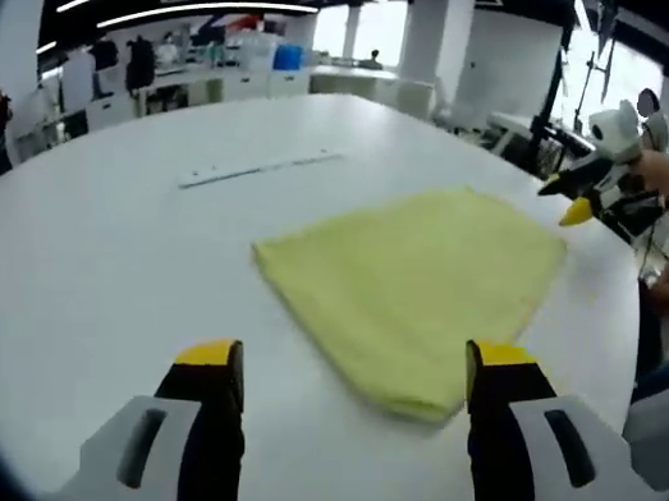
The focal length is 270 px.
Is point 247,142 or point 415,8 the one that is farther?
point 415,8

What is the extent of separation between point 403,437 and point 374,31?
582.8 centimetres

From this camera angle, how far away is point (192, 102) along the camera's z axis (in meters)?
3.49

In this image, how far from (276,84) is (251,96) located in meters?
0.24

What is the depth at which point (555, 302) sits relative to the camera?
0.745 ft

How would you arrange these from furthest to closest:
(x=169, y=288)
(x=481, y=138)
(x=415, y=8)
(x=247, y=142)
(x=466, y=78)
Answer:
(x=466, y=78) > (x=415, y=8) > (x=481, y=138) > (x=247, y=142) > (x=169, y=288)

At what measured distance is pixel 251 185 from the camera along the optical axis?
1.146 ft

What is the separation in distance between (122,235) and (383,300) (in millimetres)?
298

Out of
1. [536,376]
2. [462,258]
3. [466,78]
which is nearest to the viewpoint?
[536,376]

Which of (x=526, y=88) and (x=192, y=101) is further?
(x=192, y=101)

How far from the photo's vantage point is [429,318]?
0.692ft

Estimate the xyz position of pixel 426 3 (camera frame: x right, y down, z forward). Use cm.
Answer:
(128.9, -361.5, 255.6)

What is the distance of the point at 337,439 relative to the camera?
0.452ft

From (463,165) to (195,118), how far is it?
2.244 feet

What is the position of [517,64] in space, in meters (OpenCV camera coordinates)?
(2.762, -2.804, 2.692)

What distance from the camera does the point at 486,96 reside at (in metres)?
3.34

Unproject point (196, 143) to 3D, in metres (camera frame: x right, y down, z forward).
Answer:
(-0.277, -0.204, 0.458)

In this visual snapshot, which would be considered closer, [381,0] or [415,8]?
[415,8]

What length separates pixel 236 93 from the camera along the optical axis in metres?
1.83

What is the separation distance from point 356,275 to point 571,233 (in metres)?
0.41

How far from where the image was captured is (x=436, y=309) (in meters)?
0.22

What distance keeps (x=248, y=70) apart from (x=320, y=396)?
2415 mm

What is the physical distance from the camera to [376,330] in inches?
7.85
